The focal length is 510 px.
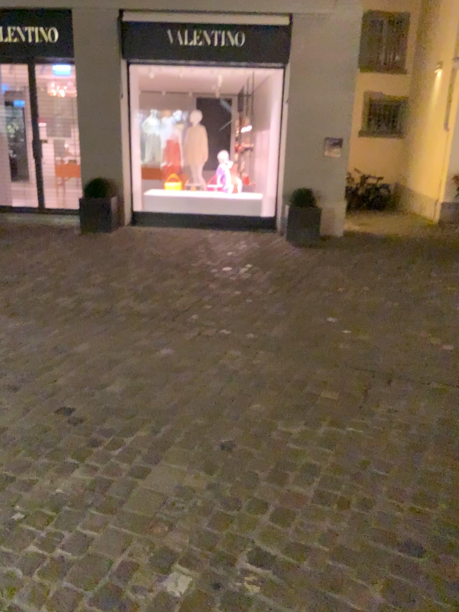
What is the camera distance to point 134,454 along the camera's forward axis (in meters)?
2.31

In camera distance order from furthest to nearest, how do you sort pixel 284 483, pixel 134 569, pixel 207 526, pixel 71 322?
pixel 71 322
pixel 284 483
pixel 207 526
pixel 134 569

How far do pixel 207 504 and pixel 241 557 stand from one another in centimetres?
28

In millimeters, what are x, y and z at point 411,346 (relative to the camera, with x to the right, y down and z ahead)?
(1326, 344, 3717)

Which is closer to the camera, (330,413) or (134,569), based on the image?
(134,569)

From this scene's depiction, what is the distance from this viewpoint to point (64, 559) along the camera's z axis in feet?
5.68

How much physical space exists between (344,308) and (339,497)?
263 cm

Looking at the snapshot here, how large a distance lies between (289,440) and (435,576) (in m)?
0.89

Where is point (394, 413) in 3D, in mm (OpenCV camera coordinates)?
(894, 616, 2760)

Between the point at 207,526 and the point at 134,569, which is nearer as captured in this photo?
the point at 134,569

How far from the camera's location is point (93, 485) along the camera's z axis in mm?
2096

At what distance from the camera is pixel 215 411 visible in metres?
2.72

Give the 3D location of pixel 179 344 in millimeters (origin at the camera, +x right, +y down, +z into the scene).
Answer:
(-351, 321, 3650)

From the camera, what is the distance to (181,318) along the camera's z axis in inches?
166

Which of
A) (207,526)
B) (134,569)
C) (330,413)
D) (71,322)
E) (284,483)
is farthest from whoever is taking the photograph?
(71,322)

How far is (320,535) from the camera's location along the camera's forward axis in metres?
1.85

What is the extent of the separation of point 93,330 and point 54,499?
1.97 meters

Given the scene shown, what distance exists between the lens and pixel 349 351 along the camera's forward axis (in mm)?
3613

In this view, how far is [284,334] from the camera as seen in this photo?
3.91 meters

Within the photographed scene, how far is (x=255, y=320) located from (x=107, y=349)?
50.3 inches

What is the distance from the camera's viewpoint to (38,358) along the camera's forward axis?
10.9 ft

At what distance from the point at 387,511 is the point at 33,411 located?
1779 mm
